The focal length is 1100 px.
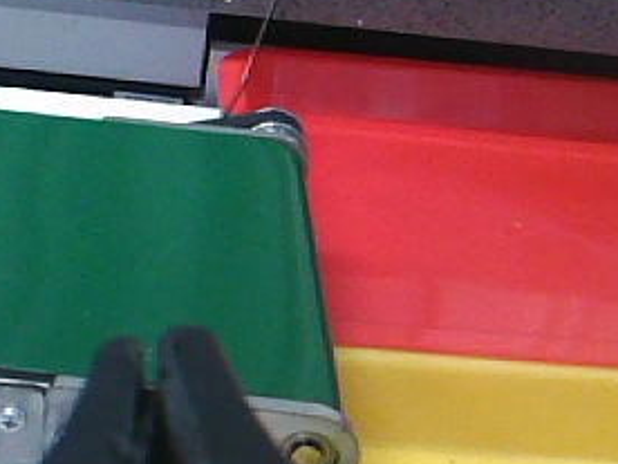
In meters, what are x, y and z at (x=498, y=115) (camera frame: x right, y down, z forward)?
(0.101, -0.064, 0.615)

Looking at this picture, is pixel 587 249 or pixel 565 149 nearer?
pixel 587 249

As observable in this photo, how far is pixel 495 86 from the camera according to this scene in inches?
23.89

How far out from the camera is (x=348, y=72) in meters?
0.59

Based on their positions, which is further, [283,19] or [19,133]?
[283,19]

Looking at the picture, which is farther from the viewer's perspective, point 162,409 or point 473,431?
point 473,431

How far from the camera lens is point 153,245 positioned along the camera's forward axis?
0.34 metres

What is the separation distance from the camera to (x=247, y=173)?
394mm

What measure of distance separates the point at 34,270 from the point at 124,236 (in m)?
0.04

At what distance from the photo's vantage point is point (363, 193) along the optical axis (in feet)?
1.78

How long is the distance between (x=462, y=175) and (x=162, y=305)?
0.28 metres

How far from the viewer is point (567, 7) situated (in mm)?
577

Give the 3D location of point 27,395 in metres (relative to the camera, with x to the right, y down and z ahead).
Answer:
(-0.072, 0.042, 0.283)

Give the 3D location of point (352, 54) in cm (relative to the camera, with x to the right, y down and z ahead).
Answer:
(2.4, -9.5, 59.7)

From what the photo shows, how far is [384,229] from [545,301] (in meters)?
0.07

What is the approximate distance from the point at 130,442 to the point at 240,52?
1.663 ft

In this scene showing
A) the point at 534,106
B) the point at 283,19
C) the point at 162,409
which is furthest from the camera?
the point at 534,106

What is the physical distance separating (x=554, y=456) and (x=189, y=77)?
0.969 feet

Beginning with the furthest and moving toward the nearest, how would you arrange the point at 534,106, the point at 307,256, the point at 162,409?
the point at 534,106 → the point at 307,256 → the point at 162,409

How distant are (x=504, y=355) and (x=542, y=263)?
0.13 metres

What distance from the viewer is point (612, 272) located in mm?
518

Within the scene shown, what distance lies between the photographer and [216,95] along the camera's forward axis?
602mm

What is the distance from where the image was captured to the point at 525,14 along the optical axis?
1.894 feet
